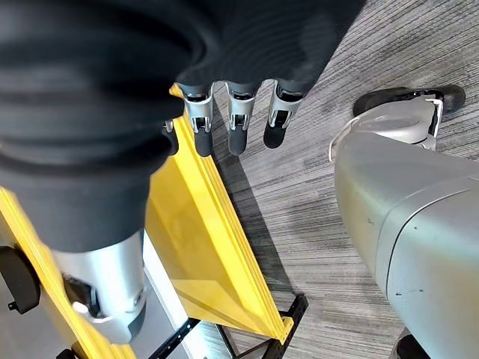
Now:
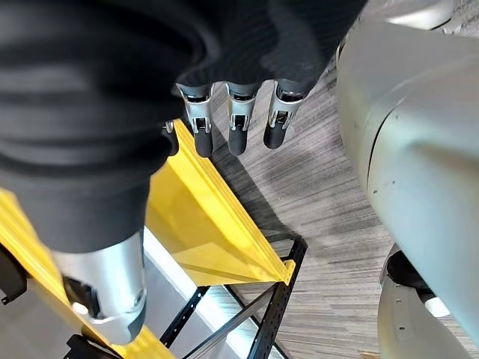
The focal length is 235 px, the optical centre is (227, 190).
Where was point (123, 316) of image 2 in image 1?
on the gripper
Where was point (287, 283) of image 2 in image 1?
[282, 343]
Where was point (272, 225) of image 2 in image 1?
[277, 275]
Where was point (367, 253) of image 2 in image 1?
[367, 328]
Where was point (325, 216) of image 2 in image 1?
[331, 281]
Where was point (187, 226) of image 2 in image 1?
[195, 259]
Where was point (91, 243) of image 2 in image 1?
on the gripper
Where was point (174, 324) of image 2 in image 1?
[158, 352]
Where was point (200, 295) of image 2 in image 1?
[189, 327]
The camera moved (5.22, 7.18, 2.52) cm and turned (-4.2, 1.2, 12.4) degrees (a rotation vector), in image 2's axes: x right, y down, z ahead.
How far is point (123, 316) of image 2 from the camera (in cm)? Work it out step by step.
Same point in image 1: it moves with the camera, so can't triangulate
Depth ≈ 7.9 cm
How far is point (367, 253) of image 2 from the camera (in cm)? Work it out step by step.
Same point in image 1: (367, 328)
Lens distortion: small
Corrected for the turn = (367, 328) rotated by (4.2, -1.2, -12.4) degrees = (379, 274)
Shift in y = 274 - 253 = 21 px
Pixels from centre = 274 - 190 = 84 px
Depth = (focal length × move down - pixels from centre × move ahead) / shift = (235 × 7.18 - 84 × 2.52) / 21 = (1687.3 - 211.68) / 21 = 1475.62 / 21 = 70.3 cm
